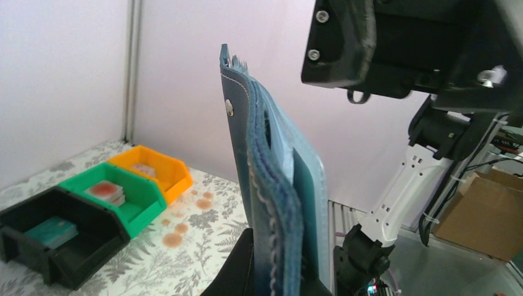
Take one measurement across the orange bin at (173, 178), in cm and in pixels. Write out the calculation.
Real size ≈ 18.4 cm
Edges: (129, 150), (185, 190)
Size in pixels = √((185 − 129)² + (190 − 150)²) = 69 px
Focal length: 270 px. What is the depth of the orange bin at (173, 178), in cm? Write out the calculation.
Distance from the camera = focal length × real size / size in pixels = 270 × 18.4 / 69 = 72.0 cm
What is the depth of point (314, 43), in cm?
16.1
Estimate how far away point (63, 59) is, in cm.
61.9
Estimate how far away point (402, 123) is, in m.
0.741
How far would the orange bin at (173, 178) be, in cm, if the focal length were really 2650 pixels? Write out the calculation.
Distance from the camera = focal length × real size / size in pixels = 2650 × 18.4 / 69 = 706.7 cm
